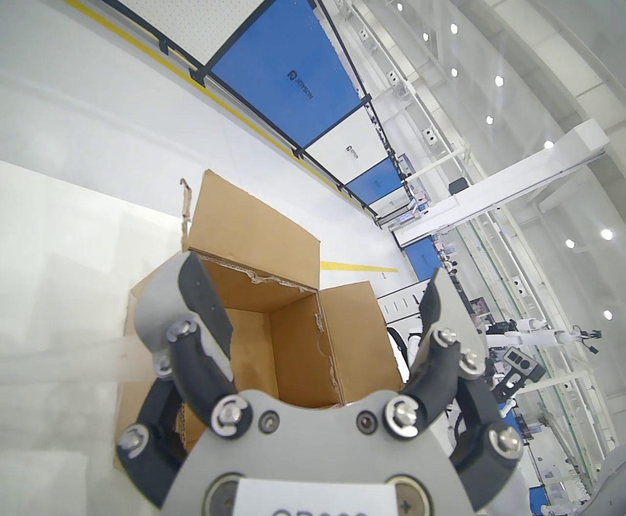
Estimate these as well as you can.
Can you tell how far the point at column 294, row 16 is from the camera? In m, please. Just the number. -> 1.67
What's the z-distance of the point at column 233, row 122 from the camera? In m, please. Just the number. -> 2.09
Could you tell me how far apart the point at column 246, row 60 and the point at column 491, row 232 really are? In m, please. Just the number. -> 8.30
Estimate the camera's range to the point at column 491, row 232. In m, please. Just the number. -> 7.35
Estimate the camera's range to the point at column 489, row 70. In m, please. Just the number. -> 5.97
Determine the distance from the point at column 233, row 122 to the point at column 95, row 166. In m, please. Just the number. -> 1.42
